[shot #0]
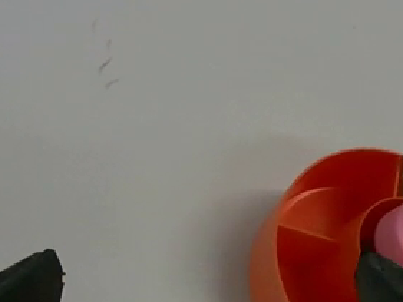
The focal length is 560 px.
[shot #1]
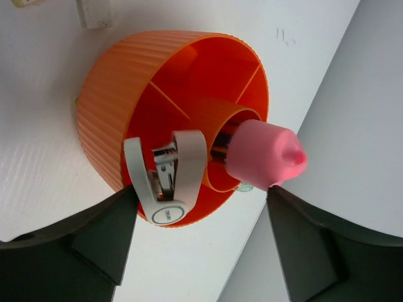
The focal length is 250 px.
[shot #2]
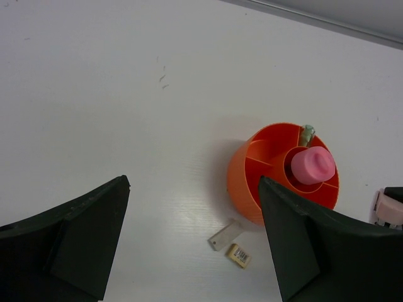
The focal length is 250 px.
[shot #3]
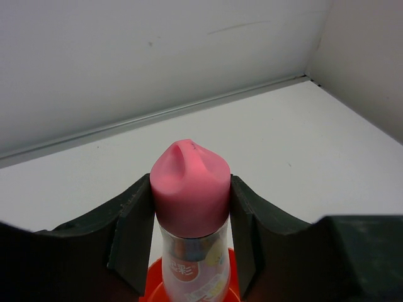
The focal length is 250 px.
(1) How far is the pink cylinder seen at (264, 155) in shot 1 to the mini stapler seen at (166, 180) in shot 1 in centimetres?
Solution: 5.8
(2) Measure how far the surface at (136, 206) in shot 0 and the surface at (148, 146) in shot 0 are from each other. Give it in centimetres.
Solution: 5.1
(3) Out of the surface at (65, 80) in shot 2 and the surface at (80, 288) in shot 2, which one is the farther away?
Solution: surface at (65, 80) in shot 2
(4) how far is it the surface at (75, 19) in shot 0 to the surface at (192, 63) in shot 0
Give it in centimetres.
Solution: 10.4
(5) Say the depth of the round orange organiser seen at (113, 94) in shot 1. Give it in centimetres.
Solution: 14.7
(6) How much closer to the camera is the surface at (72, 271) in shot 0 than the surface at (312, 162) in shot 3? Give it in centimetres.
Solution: 8.8
